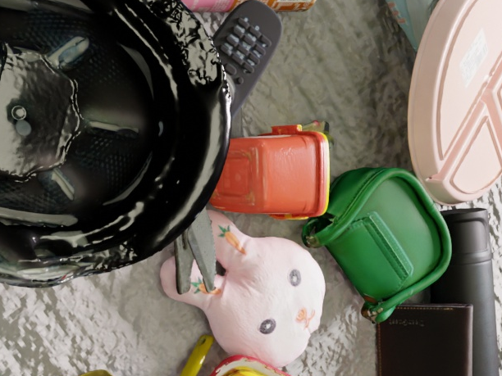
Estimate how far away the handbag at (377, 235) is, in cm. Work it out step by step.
Edge pixels: (336, 178), (428, 286)
Actual size ≈ 13.8 cm
Size in pixels = sqrt((428 - 336)^2 + (286 - 178)^2) = 142 px
Focal length ≈ 750 px
Depth = focal length * actual size / size in pixels = 750 * 13.8 / 142 = 72.9 cm
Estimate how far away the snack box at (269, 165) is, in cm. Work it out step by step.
Edge pixels: (209, 199), (328, 199)
Actual size ≈ 10.2 cm
Size in pixels = 328 - 209 = 119 px
Depth = focal length * actual size / size in pixels = 750 * 10.2 / 119 = 64.3 cm
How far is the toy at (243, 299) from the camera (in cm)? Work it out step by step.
Edge pixels: (169, 258), (292, 362)
Actual size ≈ 14.6 cm
Size in pixels = sqrt((292 - 169)^2 + (362 - 258)^2) = 161 px
Depth = focal length * actual size / size in pixels = 750 * 14.6 / 161 = 68.0 cm
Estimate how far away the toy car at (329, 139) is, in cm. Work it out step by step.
Edge pixels: (300, 125), (327, 206)
Actual size ≈ 8.0 cm
Size in pixels = sqrt((327 - 300)^2 + (206 - 125)^2) = 85 px
Depth = focal length * actual size / size in pixels = 750 * 8.0 / 85 = 70.6 cm
